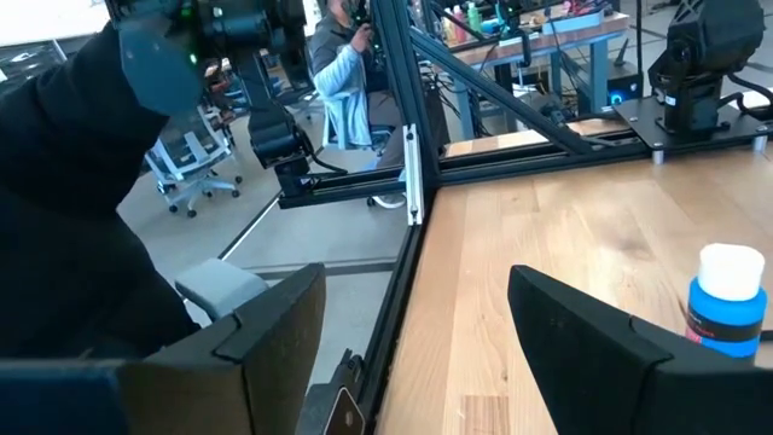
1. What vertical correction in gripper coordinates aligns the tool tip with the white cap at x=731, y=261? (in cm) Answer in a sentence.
The up/down offset of the white cap at x=731, y=261 from the tool axis, in the gripper's own frame, is 4 centimetres down.
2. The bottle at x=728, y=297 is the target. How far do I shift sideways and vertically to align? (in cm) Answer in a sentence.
The offset is 18 centimetres to the right and 6 centimetres down.
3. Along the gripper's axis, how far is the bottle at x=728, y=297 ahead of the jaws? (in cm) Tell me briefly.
About 9 centimetres along the axis.
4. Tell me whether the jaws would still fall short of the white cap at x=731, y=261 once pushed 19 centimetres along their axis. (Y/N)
N.
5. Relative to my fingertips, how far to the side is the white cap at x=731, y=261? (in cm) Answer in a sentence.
It's 18 centimetres to the right.
